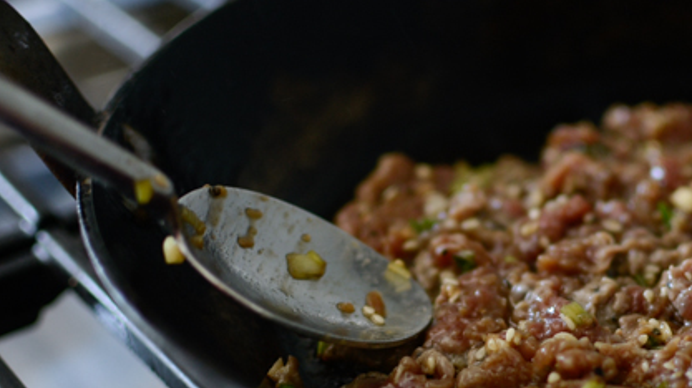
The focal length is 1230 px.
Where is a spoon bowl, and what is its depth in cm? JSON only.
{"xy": [299, 269], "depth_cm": 29.6}
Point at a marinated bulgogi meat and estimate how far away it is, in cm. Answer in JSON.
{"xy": [667, 287], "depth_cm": 30.8}
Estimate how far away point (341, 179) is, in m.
0.369
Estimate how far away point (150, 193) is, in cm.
25.5
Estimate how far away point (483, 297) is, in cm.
30.9
